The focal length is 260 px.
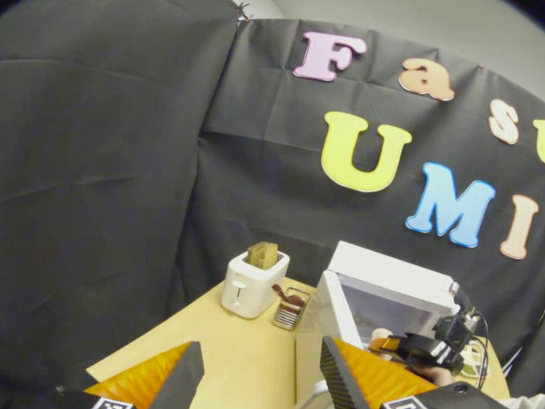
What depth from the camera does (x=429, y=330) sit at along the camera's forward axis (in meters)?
0.507

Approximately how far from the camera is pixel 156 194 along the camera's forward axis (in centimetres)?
89.7

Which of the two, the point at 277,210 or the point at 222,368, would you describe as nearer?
the point at 222,368

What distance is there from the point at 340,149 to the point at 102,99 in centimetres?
87.3

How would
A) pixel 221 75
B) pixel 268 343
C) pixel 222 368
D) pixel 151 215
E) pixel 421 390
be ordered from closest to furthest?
pixel 421 390
pixel 222 368
pixel 268 343
pixel 151 215
pixel 221 75

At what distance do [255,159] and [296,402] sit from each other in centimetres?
96.6

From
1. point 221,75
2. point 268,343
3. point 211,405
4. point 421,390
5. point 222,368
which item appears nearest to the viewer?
point 421,390

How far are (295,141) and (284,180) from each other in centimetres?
18.7

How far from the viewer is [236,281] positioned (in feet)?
2.221

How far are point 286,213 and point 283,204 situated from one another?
0.043 meters

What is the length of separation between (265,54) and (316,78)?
282 mm

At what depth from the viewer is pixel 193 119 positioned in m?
0.959

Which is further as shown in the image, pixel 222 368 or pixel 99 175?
pixel 99 175

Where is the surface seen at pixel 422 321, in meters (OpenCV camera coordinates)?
(0.413, 0.339, 0.534)

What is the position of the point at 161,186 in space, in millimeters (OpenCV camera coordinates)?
(-420, -87, 910)

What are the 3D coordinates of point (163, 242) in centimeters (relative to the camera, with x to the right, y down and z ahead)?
(-45.4, 17.2, 98.8)

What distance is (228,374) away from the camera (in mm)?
452

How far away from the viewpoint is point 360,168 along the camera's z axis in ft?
3.276

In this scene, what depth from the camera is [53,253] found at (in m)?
0.534

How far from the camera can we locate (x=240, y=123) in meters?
1.043

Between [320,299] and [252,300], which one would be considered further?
[252,300]

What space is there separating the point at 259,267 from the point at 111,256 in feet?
1.727

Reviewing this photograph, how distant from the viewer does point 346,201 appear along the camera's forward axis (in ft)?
3.294
